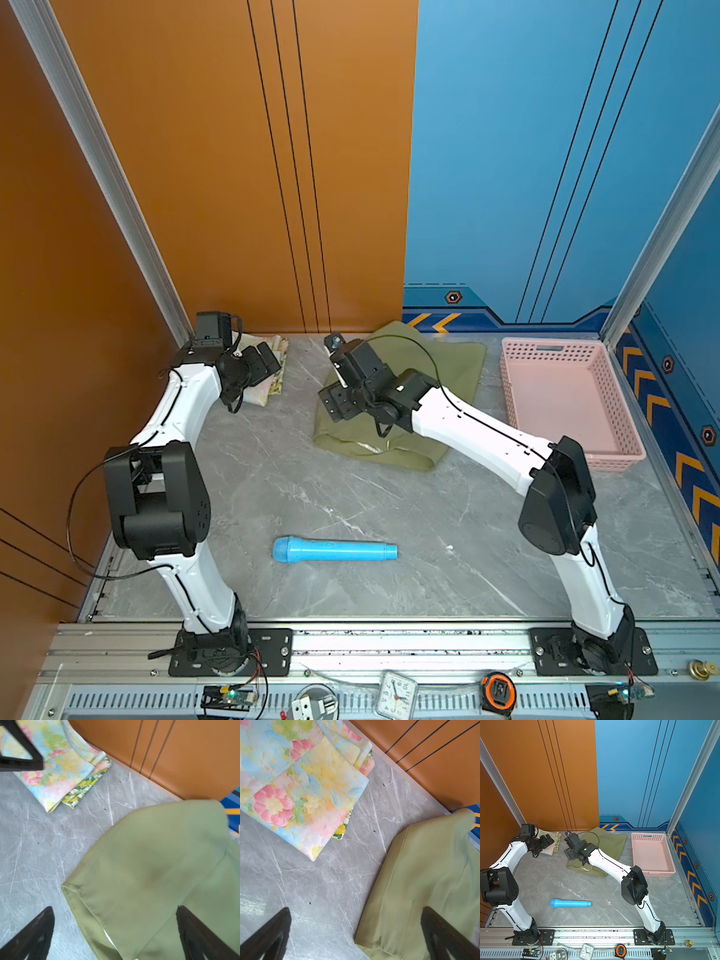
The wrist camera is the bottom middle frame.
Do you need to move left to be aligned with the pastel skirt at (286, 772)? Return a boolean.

true

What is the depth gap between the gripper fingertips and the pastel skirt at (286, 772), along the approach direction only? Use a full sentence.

Projected onto the approach axis, the distance from the fingertips to the pastel skirt at (286, 772) comes to 13.7 cm.

